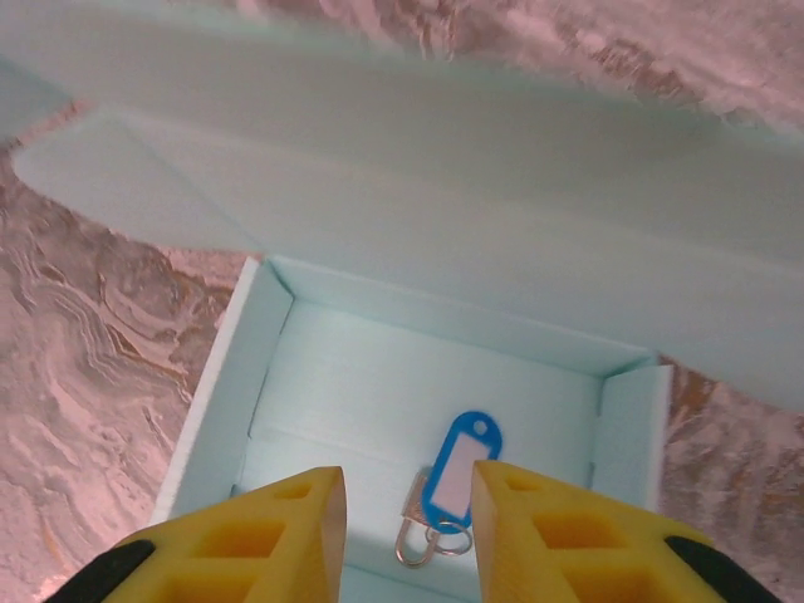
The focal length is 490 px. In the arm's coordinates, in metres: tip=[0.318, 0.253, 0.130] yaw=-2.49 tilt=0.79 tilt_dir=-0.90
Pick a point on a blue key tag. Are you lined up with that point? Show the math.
Blue key tag: pixel (472, 439)
Going straight down, the gripper lands at: (413, 483)
Offset right in the image ≈ 0.024 m
Offset up in the image ≈ 0.017 m
Image right, in the arm's axes = (cos(yaw), sin(yaw)) = (cos(-2.49), sin(-2.49)) = (-0.795, -0.606)
Image up, in the arm's axes = (-sin(yaw), cos(yaw)) = (0.606, -0.795)
Move = offset right · image right + offset up · image up = 0.024 · (-0.795, -0.606) + 0.017 · (0.606, -0.795) = (-0.009, -0.028) m
Goal = tip + move = (0.318, 0.253) + (-0.009, -0.028) = (0.309, 0.225) m
Length of the move = √((-0.009)² + (-0.028)²) = 0.029 m
Lined up (within 0.02 m)? 0.029 ≥ 0.02, so no
